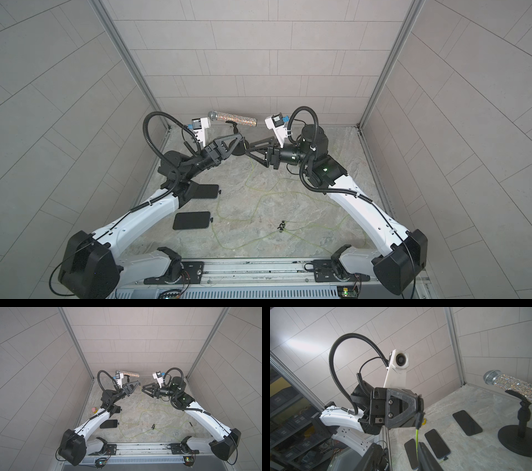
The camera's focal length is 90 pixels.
Which of pixel (302, 383) and pixel (351, 314) is the camera farther from? pixel (302, 383)
Is the camera more than 27 centimeters away from pixel (467, 415)? yep
In this picture, how far from the camera is pixel (445, 419), in centimetres? Roughly is fine. 58
Give an estimate of the distance between pixel (445, 419) and pixel (302, 383). (Unit: centimetres) Roughly is fine. 96
